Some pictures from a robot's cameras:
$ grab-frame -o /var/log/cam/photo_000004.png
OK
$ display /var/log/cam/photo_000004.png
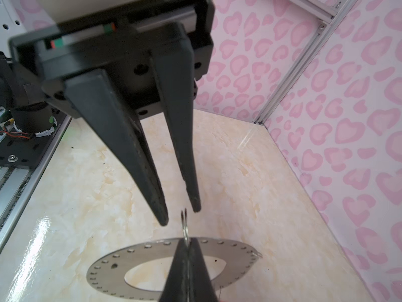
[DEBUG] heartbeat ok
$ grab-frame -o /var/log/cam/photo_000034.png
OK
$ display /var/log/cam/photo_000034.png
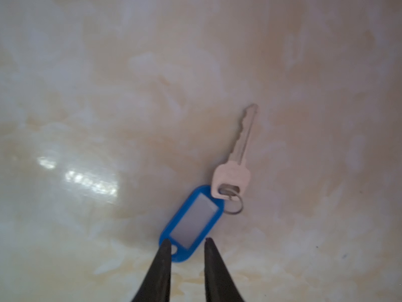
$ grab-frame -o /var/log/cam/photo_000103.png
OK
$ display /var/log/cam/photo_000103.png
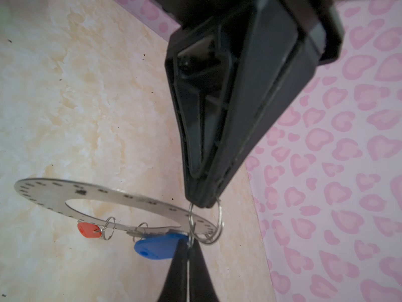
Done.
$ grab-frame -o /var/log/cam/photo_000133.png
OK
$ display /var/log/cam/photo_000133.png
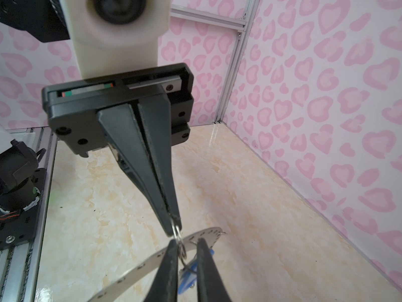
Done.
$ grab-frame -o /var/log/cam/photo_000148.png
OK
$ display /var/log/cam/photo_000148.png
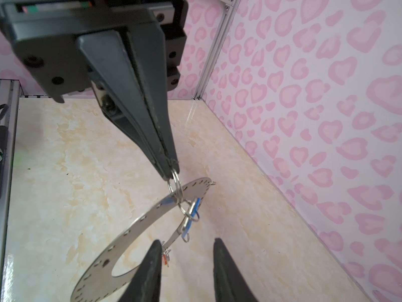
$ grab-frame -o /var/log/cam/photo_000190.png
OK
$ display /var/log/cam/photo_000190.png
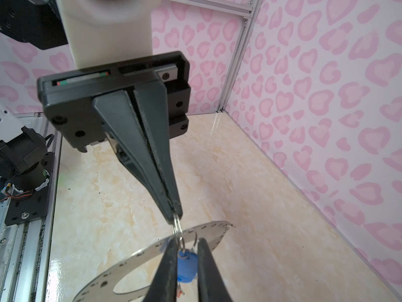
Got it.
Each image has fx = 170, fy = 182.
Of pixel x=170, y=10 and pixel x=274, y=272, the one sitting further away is pixel x=170, y=10.
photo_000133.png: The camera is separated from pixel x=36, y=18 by 13 centimetres.
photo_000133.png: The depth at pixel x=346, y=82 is 50 centimetres.
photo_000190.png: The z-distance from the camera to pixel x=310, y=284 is 41 centimetres.
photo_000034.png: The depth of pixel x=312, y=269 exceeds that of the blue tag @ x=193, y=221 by 4 centimetres.
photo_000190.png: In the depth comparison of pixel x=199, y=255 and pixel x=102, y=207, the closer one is pixel x=199, y=255.
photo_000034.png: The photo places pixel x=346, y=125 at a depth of 11 centimetres.
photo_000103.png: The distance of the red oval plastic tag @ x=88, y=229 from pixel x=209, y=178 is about 25 centimetres.
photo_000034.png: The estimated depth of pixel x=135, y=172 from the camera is 9 centimetres.
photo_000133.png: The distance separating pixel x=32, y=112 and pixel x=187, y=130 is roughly 68 centimetres.
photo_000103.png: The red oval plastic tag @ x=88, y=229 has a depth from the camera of 23 centimetres.
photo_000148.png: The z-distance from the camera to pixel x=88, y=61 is 8 centimetres.
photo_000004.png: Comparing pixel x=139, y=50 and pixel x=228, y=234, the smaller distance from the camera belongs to pixel x=139, y=50.
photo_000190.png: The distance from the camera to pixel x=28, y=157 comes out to 32 centimetres.
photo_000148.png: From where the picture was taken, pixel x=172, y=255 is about 36 centimetres away.
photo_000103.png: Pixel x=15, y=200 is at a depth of 19 centimetres.
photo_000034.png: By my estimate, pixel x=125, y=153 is 9 centimetres from the camera.
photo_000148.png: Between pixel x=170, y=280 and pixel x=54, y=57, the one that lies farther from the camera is pixel x=170, y=280.
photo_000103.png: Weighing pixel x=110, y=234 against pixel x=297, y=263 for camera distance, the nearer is pixel x=110, y=234.
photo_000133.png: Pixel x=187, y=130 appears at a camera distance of 16 centimetres.
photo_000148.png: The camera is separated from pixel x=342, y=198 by 53 centimetres.
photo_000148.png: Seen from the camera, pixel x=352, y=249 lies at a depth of 52 centimetres.
